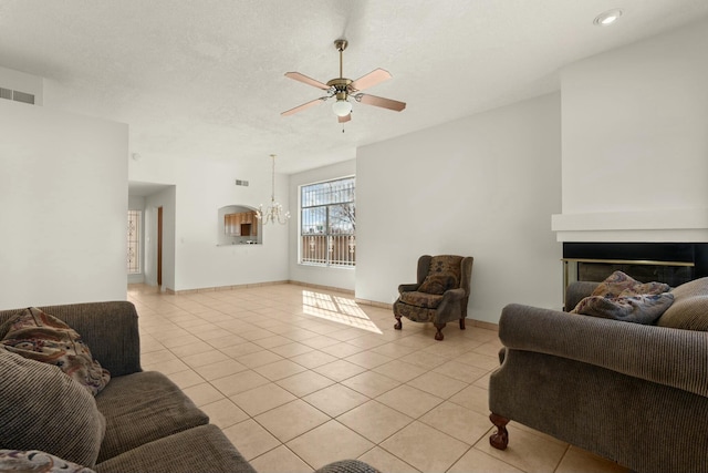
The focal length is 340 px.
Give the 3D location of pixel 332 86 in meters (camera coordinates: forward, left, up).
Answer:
(2.89, 0.18, 1.28)

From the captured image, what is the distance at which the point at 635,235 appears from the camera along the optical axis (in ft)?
9.93

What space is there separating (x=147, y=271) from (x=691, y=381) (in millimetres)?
10587

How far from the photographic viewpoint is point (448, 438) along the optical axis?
6.80ft

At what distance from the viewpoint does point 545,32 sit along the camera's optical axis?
2.84m

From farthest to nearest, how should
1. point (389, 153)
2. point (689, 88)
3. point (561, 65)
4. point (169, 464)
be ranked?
1. point (389, 153)
2. point (561, 65)
3. point (689, 88)
4. point (169, 464)

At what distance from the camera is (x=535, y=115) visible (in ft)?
13.6

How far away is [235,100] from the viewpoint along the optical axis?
13.7ft

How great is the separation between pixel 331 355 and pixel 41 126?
4063 mm

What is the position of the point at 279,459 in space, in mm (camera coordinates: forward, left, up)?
(1870, 413, -1230)

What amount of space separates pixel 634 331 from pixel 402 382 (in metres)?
1.83

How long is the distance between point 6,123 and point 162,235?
4942 mm

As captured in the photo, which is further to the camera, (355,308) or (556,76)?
(355,308)

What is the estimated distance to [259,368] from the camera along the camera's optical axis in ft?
10.4

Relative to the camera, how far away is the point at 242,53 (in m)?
3.14

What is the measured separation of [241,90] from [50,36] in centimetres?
164

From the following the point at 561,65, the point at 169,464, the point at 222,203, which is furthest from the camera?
the point at 222,203

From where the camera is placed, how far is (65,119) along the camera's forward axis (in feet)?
12.9

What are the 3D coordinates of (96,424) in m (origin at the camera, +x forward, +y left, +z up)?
(1.11, 0.85, -0.62)

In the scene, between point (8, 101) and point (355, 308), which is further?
point (355, 308)

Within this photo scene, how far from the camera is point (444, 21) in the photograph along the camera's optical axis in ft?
8.82

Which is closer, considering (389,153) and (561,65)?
(561,65)

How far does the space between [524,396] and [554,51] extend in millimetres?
3037
